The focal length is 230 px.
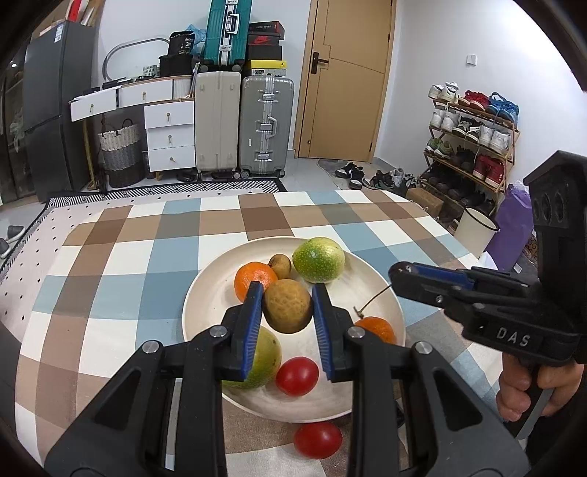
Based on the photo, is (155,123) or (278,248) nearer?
(278,248)

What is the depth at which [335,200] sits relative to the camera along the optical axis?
0.51 meters

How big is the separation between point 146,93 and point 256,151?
1.07m

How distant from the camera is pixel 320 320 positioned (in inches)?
3.65

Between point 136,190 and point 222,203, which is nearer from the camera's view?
point 222,203

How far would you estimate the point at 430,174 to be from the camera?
1734 mm

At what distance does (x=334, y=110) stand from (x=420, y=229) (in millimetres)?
2383

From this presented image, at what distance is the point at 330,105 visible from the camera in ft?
7.58

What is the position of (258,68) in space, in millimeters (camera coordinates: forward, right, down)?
(1524, -242, -1358)

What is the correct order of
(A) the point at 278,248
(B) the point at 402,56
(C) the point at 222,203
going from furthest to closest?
1. (B) the point at 402,56
2. (C) the point at 222,203
3. (A) the point at 278,248

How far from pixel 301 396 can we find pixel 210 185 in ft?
5.75

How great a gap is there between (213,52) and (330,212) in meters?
1.81

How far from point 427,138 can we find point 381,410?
2609 millimetres

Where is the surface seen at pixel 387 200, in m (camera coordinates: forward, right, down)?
(0.549, 0.262, -0.079)

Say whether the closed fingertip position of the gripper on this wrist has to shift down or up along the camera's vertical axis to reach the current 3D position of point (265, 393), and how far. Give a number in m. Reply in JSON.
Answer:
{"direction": "down", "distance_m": 0.113}

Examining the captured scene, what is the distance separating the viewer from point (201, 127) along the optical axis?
1.57m

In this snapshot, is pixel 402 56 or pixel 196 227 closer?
pixel 196 227

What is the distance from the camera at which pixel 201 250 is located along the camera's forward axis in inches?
12.70

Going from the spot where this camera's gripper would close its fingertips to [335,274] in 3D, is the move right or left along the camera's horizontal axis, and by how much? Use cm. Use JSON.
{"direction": "right", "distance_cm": 5.8}

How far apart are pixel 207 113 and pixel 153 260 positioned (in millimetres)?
1603

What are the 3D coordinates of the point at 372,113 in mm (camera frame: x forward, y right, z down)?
(2464, 1082, -1492)

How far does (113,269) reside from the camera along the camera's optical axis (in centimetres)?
26.1

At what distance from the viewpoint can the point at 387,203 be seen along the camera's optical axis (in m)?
0.54

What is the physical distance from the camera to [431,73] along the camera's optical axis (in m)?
1.61

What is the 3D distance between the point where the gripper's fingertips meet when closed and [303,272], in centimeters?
14.0

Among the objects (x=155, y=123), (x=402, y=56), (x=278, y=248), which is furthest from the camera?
(x=402, y=56)

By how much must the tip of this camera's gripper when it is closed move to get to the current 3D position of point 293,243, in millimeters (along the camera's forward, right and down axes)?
(188, 9, -16)
